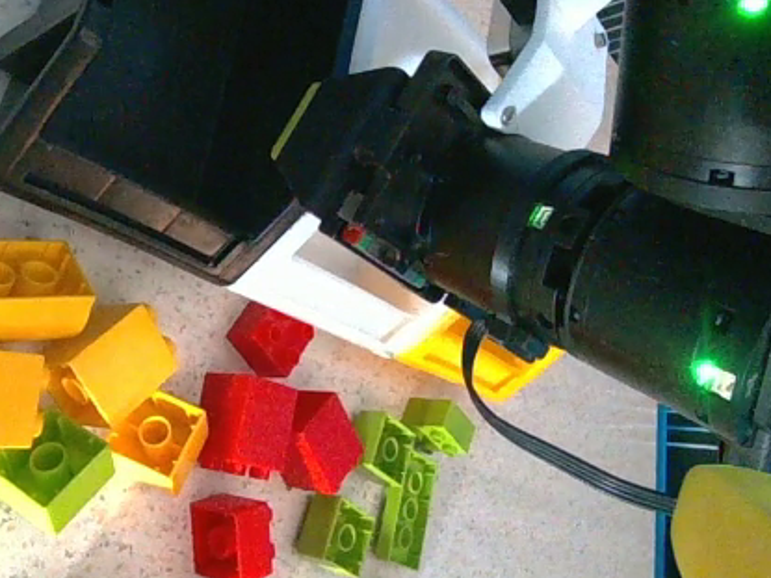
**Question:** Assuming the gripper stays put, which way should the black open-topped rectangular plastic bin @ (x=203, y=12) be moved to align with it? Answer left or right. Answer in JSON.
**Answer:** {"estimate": "right"}

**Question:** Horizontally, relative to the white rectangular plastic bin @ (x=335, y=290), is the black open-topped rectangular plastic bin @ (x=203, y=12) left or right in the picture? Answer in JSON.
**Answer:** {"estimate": "left"}

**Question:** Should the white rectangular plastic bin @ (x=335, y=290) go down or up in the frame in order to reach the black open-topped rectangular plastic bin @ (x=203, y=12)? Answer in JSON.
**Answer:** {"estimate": "up"}

